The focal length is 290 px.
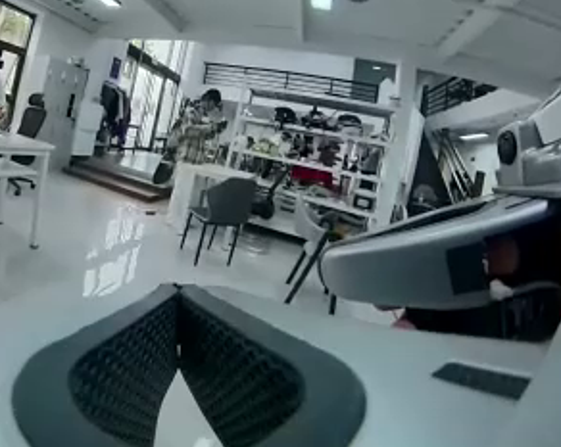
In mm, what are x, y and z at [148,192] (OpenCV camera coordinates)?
(-1872, -392, 3915)

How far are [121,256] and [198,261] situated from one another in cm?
67.5

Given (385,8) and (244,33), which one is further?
(244,33)

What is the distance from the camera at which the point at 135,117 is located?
4.547 meters

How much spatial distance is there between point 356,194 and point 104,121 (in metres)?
4.445

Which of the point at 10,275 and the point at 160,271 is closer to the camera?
the point at 10,275

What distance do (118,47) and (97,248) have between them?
419.5cm

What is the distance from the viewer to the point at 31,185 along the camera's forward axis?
2.695 m

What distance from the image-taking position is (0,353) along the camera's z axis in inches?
33.42

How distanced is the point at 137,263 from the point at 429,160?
7979 millimetres

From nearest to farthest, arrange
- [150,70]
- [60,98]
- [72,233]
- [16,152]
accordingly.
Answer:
[16,152]
[72,233]
[60,98]
[150,70]

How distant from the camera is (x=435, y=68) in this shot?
3.640 m

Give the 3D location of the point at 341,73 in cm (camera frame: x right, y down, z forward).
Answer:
(145.4, -307.6, 589.1)

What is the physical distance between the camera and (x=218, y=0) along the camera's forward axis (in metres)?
2.942

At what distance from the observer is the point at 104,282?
1695mm

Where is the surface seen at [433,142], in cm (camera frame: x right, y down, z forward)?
(447.7, -206.0, 832.6)

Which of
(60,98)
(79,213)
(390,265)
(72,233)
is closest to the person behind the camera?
(390,265)

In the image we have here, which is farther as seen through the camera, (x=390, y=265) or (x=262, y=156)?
(x=262, y=156)

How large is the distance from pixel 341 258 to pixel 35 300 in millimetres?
1756

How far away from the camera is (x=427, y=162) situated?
25.893 feet

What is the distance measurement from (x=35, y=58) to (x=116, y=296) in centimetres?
401.2

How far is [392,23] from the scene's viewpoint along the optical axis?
3175mm

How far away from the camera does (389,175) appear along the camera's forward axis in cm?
390.2
